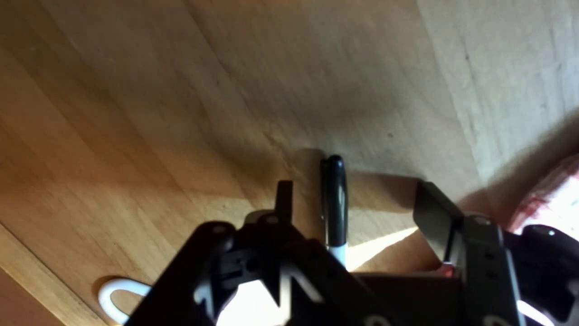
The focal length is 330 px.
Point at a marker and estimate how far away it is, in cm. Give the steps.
Pixel: (336, 203)
Edges: (322, 211), (348, 210)
Span in the image = √((348 − 322)² + (211 − 210)²) = 26 px
Physical span ≈ 1.3 cm
Depth = focal length × physical span / span in the image = 330 × 1.3 / 26 = 16.5 cm
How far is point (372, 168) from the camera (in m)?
0.165
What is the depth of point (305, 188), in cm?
17.6
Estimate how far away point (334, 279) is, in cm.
8.5
